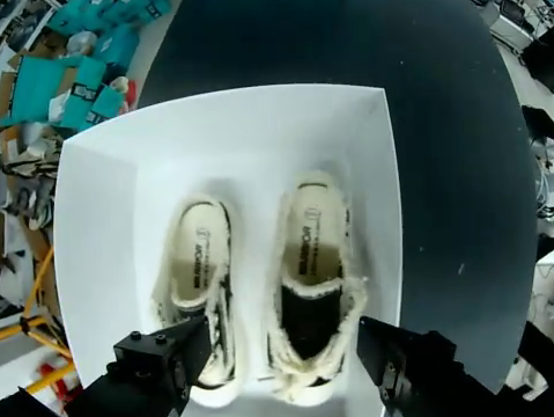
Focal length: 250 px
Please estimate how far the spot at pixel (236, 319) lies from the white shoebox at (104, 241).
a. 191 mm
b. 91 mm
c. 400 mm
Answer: a
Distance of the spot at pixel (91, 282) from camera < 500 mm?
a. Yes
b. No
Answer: a
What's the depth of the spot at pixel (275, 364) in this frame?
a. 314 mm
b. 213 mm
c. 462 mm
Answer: b
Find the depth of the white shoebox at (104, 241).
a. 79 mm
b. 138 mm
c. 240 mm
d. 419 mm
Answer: c
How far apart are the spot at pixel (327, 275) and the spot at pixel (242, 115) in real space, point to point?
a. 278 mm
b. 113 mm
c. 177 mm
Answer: c
